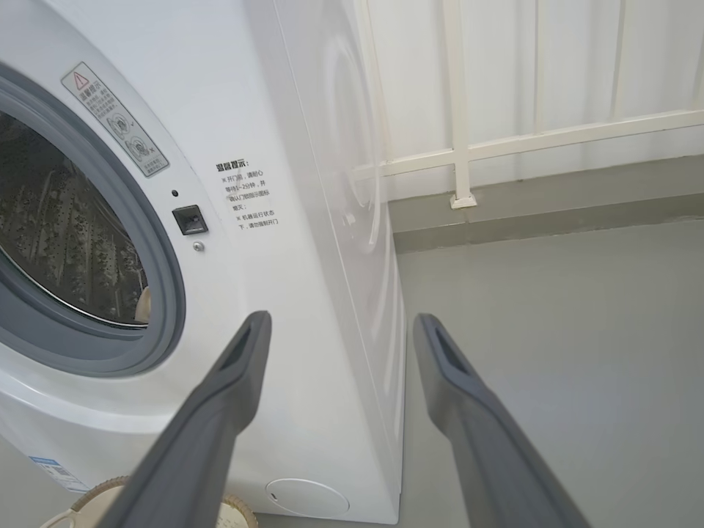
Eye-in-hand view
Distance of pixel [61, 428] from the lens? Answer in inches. 16.7 inches.
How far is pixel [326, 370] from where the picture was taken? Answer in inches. 11.2 inches.
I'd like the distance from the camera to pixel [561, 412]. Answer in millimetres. 504 millimetres.
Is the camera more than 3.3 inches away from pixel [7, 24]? Yes.
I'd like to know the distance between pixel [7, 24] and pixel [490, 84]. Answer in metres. 0.827 metres.
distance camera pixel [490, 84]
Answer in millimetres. 795 millimetres.
